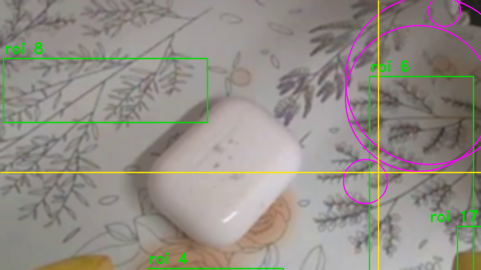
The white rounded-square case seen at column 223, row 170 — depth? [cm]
24.8cm
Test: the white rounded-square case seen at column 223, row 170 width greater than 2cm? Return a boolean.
true
